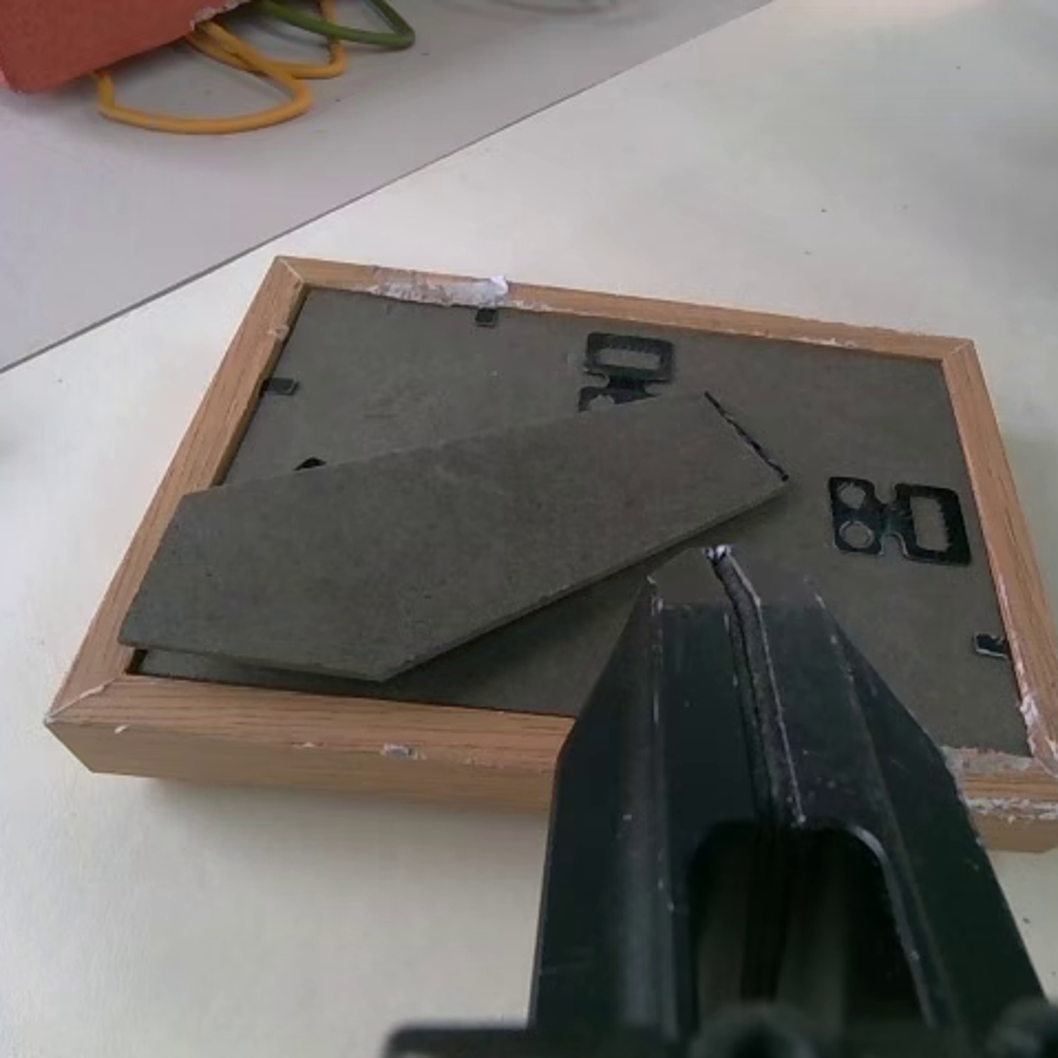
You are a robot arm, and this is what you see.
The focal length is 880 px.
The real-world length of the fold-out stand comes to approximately 115 millimeters.
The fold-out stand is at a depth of 145 millimeters.
